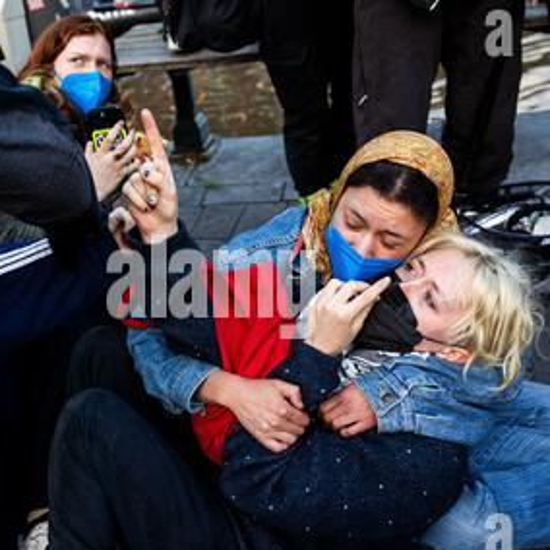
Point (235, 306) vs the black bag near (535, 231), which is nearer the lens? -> point (235, 306)
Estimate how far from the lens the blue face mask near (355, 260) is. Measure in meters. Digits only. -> 2.06
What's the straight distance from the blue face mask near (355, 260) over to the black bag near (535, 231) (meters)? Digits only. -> 0.73
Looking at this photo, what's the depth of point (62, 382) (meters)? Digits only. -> 2.17
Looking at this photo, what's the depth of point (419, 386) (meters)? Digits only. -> 1.87
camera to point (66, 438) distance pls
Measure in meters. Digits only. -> 1.88
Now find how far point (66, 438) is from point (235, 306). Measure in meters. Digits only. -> 0.40
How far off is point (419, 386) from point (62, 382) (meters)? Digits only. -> 0.73
